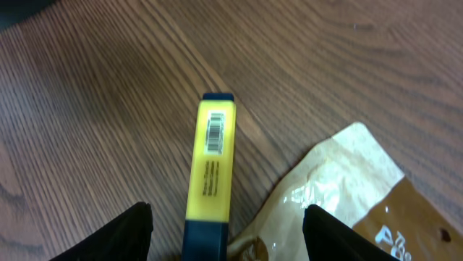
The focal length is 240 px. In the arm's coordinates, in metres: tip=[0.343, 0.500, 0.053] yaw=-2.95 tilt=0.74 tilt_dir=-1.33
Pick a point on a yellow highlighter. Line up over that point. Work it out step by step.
Yellow highlighter: at (210, 191)
Where the gripper would land: (232, 212)
Error right in the picture ≈ -0.012 m
Error up in the picture ≈ 0.012 m
Picture right, in the arm's axes = (cos(yaw), sin(yaw)) = (cos(-2.95), sin(-2.95)) = (-0.982, -0.190)
Picture up, in the arm's axes = (-sin(yaw), cos(yaw)) = (0.190, -0.982)
Move = error right · picture right + error up · picture up = -0.012 · (-0.982, -0.190) + 0.012 · (0.190, -0.982) = (0.014, -0.010) m
Goal = tip + move = (0.343, 0.500) + (0.014, -0.010) = (0.357, 0.490) m
Length of the move = √(0.014² + (-0.010)²) = 0.017 m
Lined up already (within 0.02 m)? 0.017 < 0.02, so yes
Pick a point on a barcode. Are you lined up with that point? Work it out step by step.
Barcode: at (214, 133)
Where the gripper would land: (232, 212)
Error right in the picture ≈ -0.011 m
Error up in the picture ≈ 0.047 m
Picture right, in the arm's axes = (cos(yaw), sin(yaw)) = (cos(-2.95), sin(-2.95)) = (-0.982, -0.190)
Picture up, in the arm's axes = (-sin(yaw), cos(yaw)) = (0.190, -0.982)
Move = error right · picture right + error up · picture up = -0.011 · (-0.982, -0.190) + 0.047 · (0.190, -0.982) = (0.020, -0.044) m
Goal = tip + move = (0.343, 0.500) + (0.020, -0.044) = (0.363, 0.456) m
Length of the move = √(0.020² + (-0.044)²) = 0.048 m
Lined up (within 0.02 m)? 0.048 ≥ 0.02, so no
